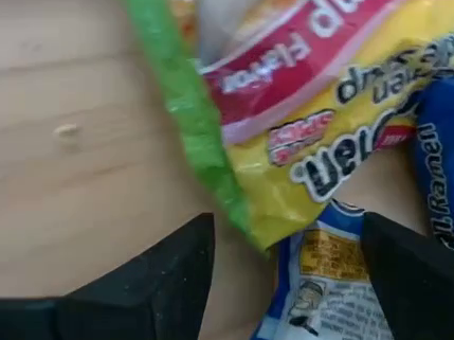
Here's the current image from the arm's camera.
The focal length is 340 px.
To center the crinkly orange-red plastic ramen packet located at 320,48 on the gripper's axis, what sideways and vertical motion is required?
right: 5 millimetres / up: 53 millimetres
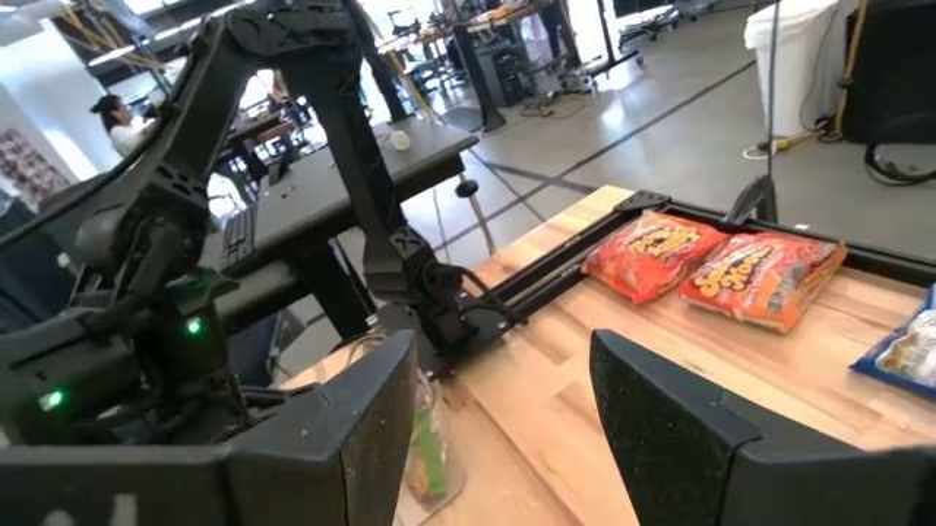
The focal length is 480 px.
To center the blue packet on the gripper's axis, what sideways and vertical motion is required?
right: 330 millimetres / down: 145 millimetres
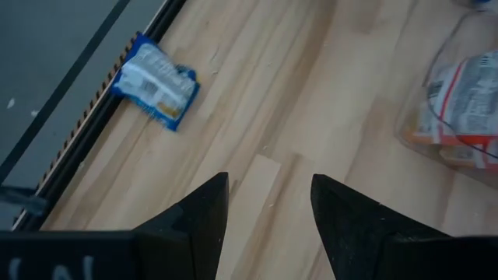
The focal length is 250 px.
To center the packet located at 158,82 on the gripper's axis, what sideways and vertical motion is required?
left: 153 millimetres / up: 10 millimetres
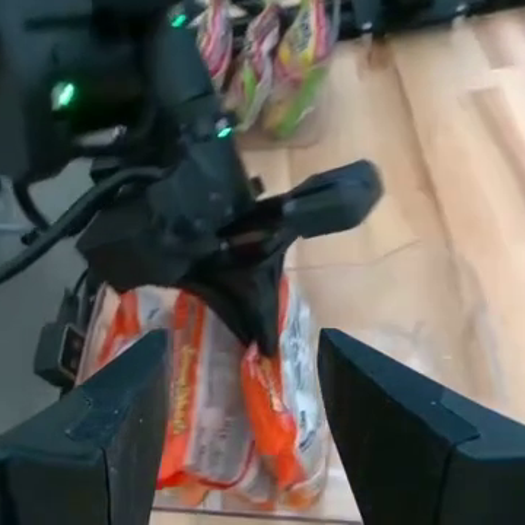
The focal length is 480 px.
To center the packet located at 304,50 on the gripper's axis, what sideways and vertical motion is required?
right: 88 millimetres / up: 92 millimetres
